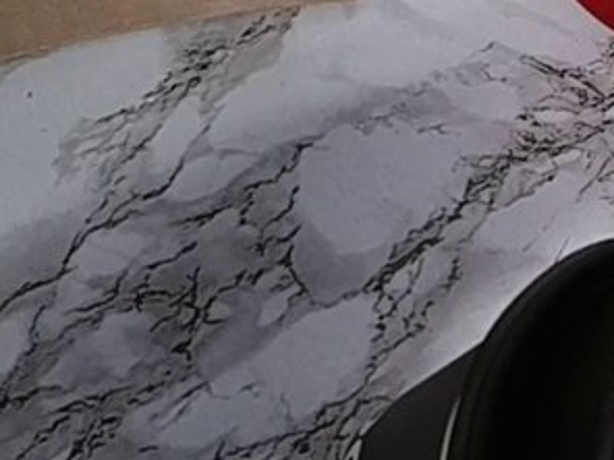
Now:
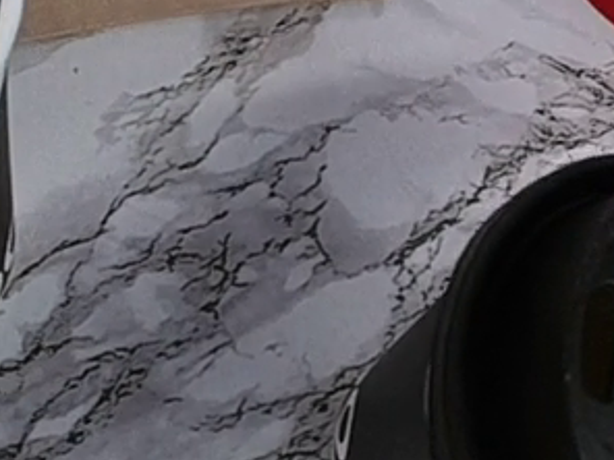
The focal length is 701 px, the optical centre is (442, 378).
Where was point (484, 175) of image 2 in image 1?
[465, 189]
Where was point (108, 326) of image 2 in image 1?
[77, 373]
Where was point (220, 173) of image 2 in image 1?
[187, 201]
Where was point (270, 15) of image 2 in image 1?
[236, 24]
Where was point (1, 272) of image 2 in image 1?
out of view
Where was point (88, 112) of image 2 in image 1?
[44, 141]
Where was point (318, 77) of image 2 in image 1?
[288, 90]
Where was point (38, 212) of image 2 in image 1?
out of view
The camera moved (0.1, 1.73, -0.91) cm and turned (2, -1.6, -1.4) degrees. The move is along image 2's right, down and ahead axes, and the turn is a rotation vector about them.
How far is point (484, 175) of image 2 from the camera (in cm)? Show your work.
In image 1: (465, 189)
Lens distortion: too large to triangulate
Depth ≈ 24.9 cm
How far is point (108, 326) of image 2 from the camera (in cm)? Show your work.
In image 1: (77, 373)
Lens distortion: too large to triangulate
Depth ≈ 18.3 cm
